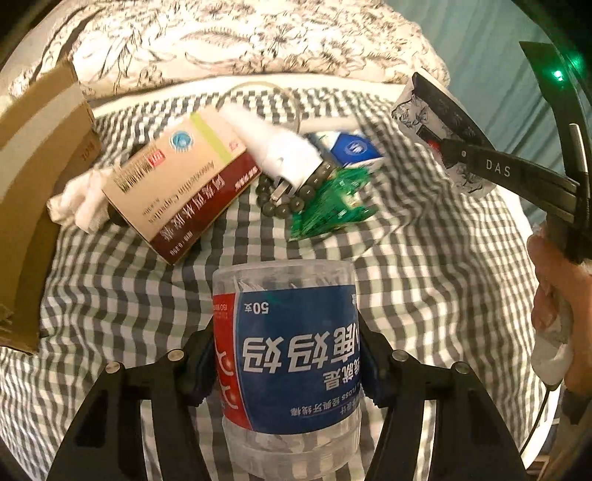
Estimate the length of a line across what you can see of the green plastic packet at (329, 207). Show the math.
True span ≈ 3.6 cm
Endpoints: (321, 185), (337, 229)
Apparent span = √((337 − 321)² + (229 − 185)²) = 47 px
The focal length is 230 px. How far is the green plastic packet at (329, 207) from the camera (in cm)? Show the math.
Distance from the camera = focal length × true span / apparent span = 230 × 3.6 / 47 = 17.6 cm
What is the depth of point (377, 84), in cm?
36.2
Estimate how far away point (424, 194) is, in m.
0.21
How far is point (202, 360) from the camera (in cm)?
7.5
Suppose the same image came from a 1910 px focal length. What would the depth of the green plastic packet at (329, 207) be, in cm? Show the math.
Distance from the camera = focal length × true span / apparent span = 1910 × 3.6 / 47 = 146.3 cm
